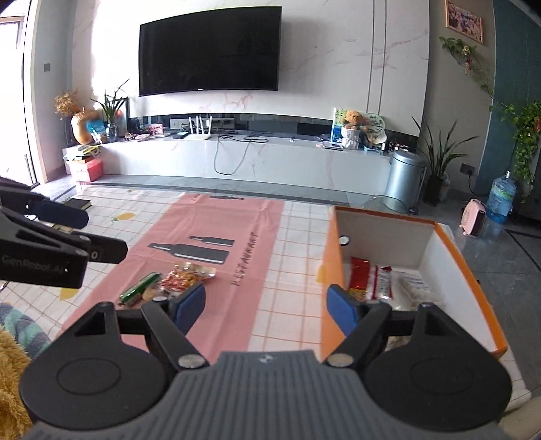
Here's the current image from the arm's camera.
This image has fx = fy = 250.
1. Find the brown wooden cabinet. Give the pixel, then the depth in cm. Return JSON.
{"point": null, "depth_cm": null}
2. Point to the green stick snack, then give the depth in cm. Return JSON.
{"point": [139, 288], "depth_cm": 37}
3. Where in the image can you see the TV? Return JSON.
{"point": [210, 51]}
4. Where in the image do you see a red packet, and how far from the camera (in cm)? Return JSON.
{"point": [358, 278], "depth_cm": 42}
